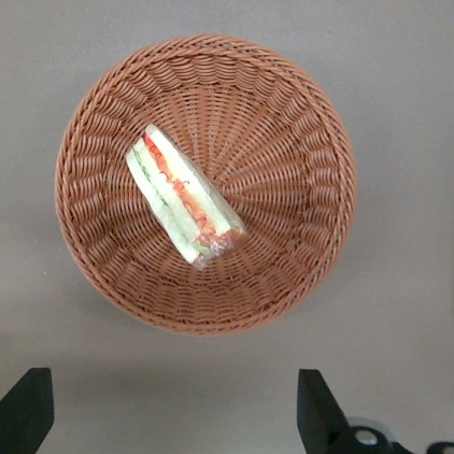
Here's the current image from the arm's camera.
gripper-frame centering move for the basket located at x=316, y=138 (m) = 0.119 right, 0.111 up
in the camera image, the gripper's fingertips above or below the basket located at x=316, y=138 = below
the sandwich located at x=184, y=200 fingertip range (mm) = 216
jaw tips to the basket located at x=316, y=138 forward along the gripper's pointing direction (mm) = 265
